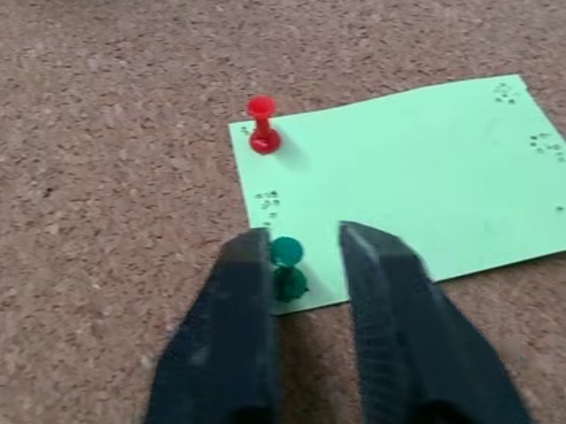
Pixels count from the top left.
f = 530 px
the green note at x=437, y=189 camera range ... 12 centimeters.
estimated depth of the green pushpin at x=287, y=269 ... 10 centimeters.
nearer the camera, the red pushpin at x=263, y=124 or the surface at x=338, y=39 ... The red pushpin at x=263, y=124.
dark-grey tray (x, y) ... No dark-grey tray visible.
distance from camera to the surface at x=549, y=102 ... 14 centimeters.
